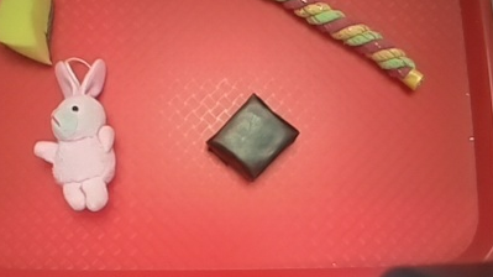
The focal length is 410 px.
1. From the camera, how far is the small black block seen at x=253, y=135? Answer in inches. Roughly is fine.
11
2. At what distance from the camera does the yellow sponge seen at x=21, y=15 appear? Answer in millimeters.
272
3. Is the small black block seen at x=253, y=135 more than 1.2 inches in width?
yes
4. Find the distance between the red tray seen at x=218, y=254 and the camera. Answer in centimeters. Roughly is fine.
29
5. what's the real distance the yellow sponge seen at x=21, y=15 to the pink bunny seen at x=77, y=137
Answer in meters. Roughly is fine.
0.09
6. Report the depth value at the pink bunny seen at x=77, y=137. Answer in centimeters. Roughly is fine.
27
